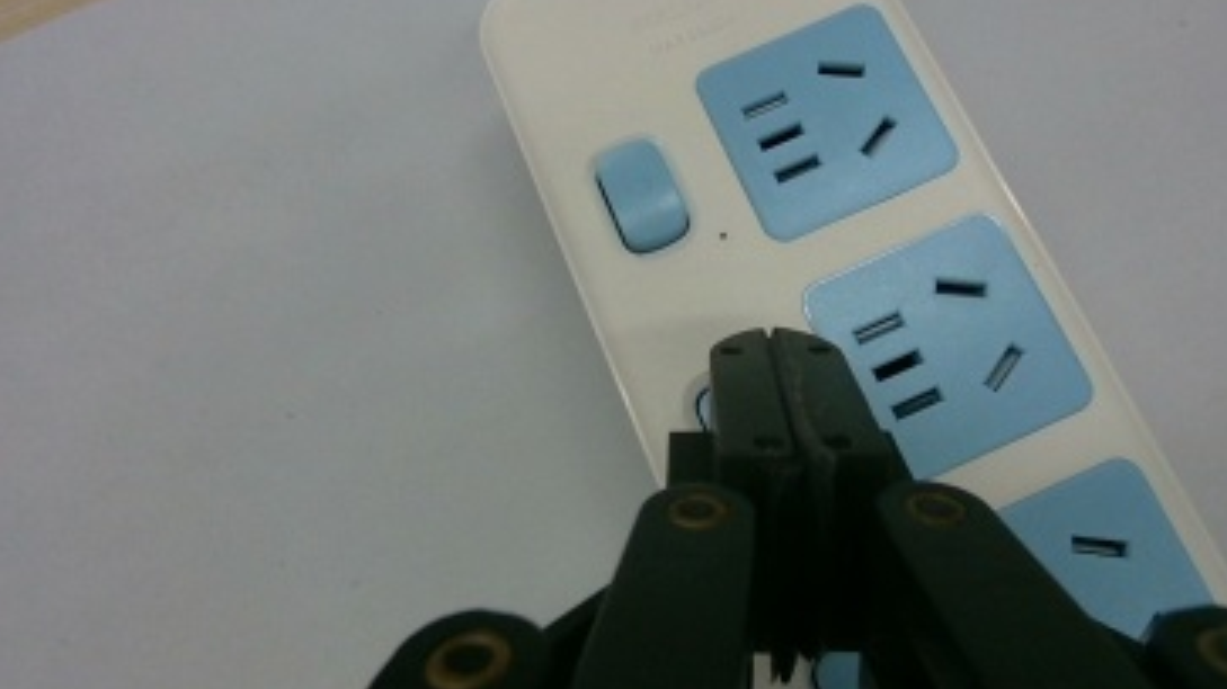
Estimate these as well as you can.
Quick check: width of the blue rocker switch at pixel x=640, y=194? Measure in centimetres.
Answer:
1.1 centimetres.
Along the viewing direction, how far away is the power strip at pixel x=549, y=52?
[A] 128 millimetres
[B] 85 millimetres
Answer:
A
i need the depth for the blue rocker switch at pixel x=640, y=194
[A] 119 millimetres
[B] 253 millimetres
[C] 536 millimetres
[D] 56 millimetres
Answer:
A
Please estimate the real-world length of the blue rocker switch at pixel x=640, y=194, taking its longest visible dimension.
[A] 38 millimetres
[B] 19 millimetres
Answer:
B
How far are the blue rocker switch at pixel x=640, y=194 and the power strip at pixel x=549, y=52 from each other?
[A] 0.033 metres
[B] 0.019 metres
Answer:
A
